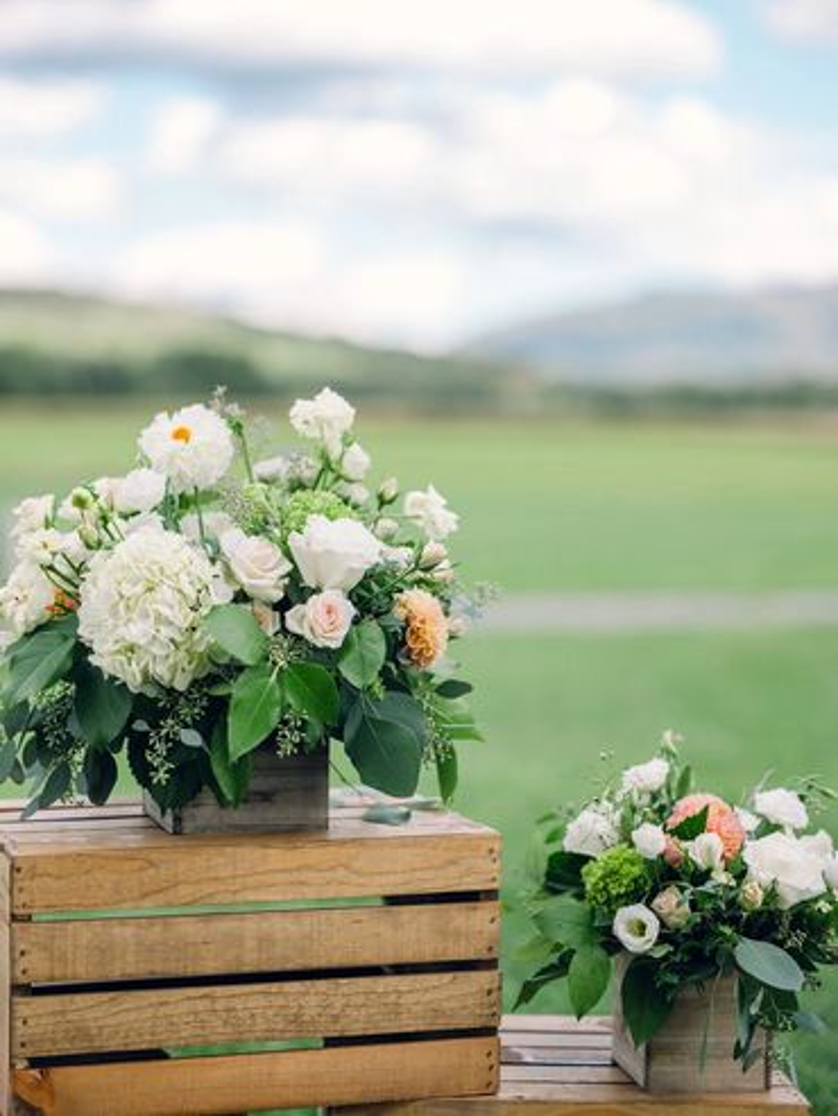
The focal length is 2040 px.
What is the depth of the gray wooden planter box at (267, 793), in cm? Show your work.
Edge pixels: (142, 797), (329, 790)
Physical span ≈ 31.5 cm
Span in pixels = sqrt((329 - 142)^2 + (797 - 790)^2) = 187 px
Distance = focal length * physical span / span in pixels = 2040 * 31.5 / 187 = 343.6 cm
